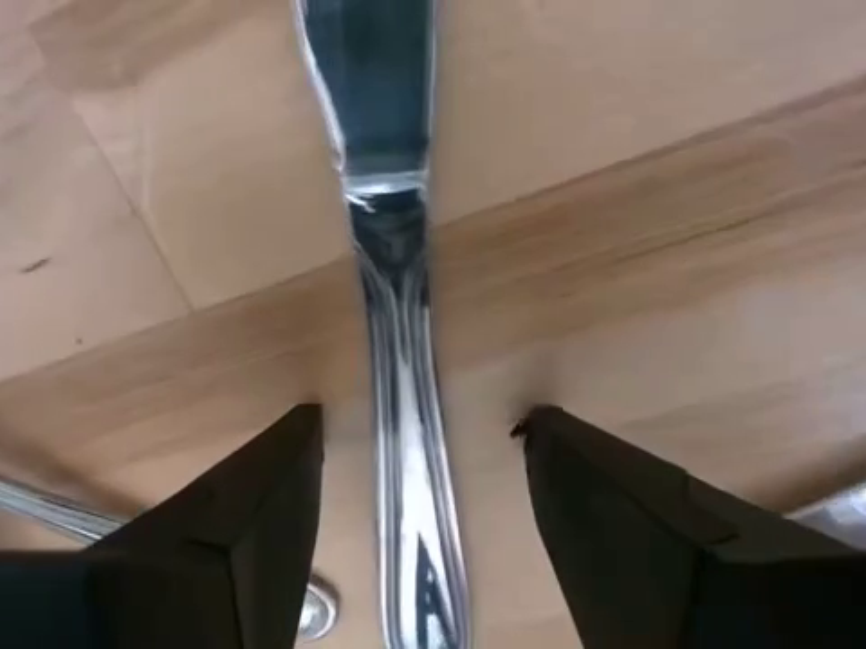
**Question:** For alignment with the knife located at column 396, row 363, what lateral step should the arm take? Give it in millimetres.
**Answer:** Left by 5 mm.

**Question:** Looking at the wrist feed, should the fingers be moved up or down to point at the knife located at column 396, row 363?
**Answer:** Up.

